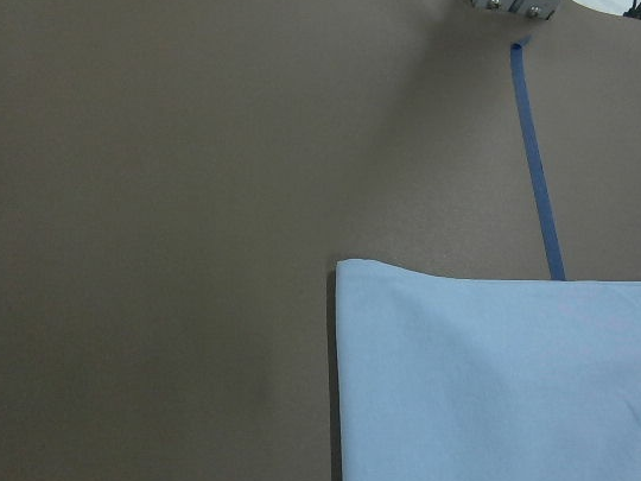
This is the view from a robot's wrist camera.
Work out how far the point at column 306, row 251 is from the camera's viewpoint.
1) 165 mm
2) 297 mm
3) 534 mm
2
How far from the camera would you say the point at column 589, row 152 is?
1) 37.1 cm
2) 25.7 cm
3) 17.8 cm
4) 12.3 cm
1
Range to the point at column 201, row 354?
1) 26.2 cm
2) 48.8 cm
1
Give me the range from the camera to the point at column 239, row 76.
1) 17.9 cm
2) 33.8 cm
2
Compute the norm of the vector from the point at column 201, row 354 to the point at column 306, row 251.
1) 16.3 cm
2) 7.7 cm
2
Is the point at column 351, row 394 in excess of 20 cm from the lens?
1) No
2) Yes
2
